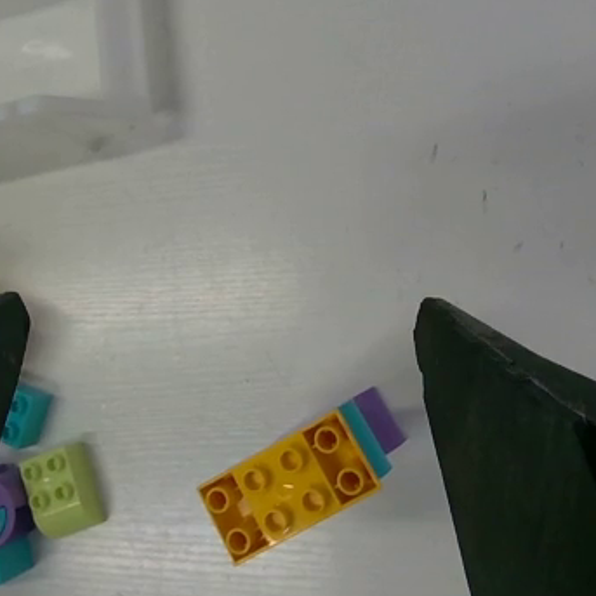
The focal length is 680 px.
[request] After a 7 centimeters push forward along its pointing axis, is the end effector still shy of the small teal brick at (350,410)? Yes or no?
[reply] no
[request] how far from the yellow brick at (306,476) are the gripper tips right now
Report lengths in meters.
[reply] 0.125 meters
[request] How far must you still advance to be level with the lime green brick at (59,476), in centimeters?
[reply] 5.4 centimeters
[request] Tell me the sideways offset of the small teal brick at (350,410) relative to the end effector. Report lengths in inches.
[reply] right 1.9 inches
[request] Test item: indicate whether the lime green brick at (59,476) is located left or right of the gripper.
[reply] left
